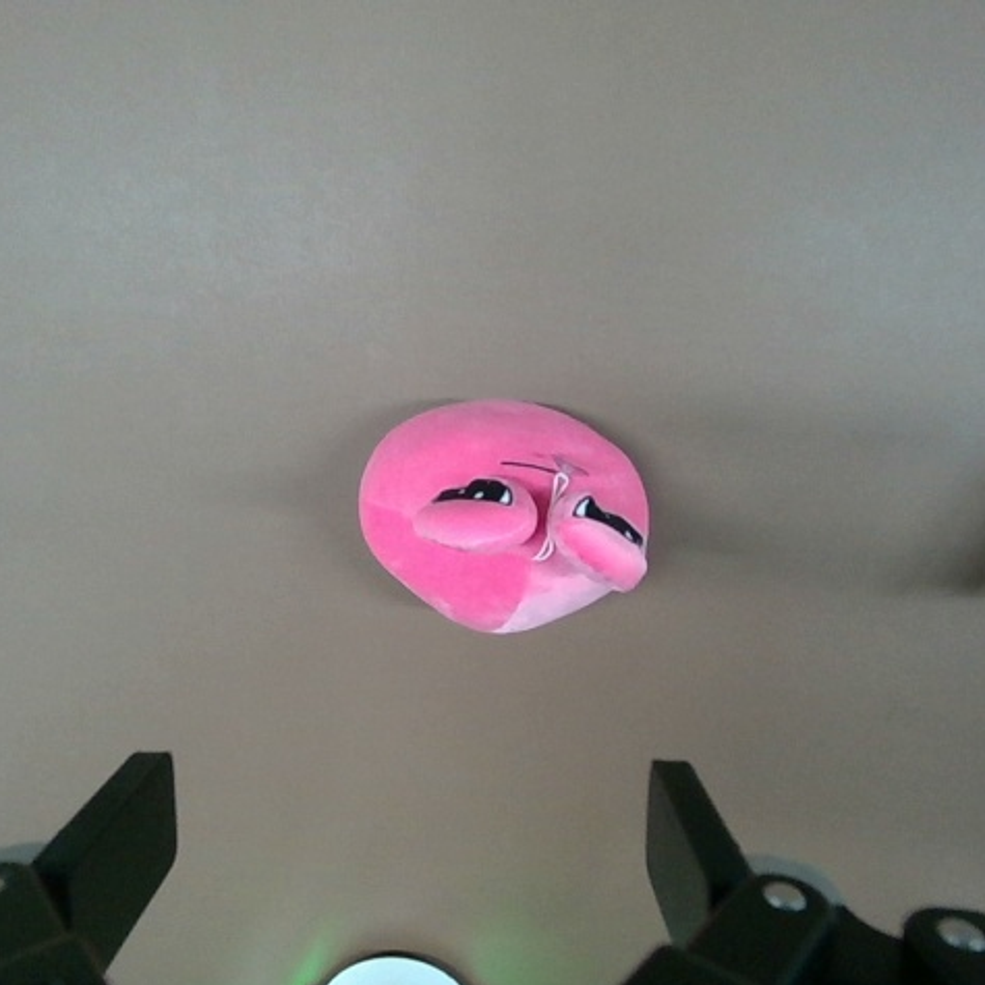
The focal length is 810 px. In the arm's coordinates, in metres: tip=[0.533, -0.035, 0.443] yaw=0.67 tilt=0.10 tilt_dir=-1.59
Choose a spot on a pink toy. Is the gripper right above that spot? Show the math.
Pink toy: pixel (504, 509)
Spot straight below the gripper: (472, 549)
Gap right in the image ≈ 0.017 m
Gap up in the image ≈ 0.020 m
Image right, in the arm's axes = (cos(yaw), sin(yaw)) = (cos(0.67), sin(0.67)) = (0.784, 0.621)
Image up, in the arm's axes = (-sin(yaw), cos(yaw)) = (-0.621, 0.784)
Move = gap right × image right + gap up × image up = 0.017 × (0.784, 0.621) + 0.020 × (-0.621, 0.784) = (0.001, 0.026) m
New position = tip + move = (0.533, -0.035) + (0.001, 0.026) = (0.534, -0.009) m
Length of the move = √(0.001² + 0.026²) = 0.026 m
Lined up (within 0.02 m)? 0.026 ≥ 0.02, so no
